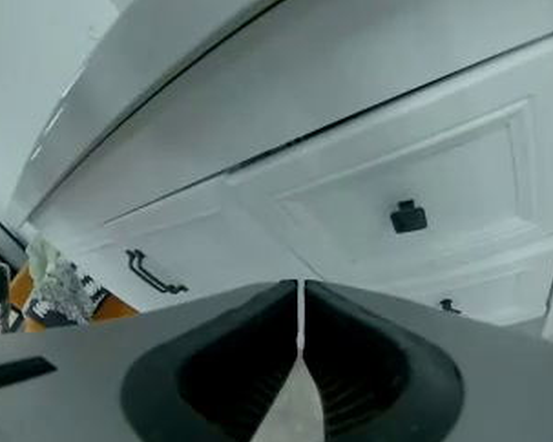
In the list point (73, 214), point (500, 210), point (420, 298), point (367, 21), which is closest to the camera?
point (367, 21)

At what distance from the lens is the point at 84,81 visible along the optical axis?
0.165 metres

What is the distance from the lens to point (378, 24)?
12.4 centimetres

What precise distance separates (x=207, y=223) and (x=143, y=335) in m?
0.256

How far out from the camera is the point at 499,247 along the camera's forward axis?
0.813 feet

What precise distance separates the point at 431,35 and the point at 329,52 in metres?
0.064

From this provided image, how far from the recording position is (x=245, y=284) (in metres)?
0.437

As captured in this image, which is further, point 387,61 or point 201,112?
point 201,112

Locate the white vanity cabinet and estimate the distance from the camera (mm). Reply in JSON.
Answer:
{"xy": [272, 115], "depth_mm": 193}

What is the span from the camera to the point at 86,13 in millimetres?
571

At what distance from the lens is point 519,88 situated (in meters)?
0.125

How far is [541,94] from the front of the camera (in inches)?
4.82

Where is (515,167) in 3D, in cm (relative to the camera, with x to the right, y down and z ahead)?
(19.1, -3.2, 17.2)

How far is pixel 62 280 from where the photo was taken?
0.890 meters

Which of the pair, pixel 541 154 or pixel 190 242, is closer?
pixel 541 154

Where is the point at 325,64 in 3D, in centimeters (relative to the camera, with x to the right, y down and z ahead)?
(3.0, -9.7, 15.2)

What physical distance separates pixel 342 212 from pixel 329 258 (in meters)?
0.083

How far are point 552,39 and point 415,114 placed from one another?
0.105m
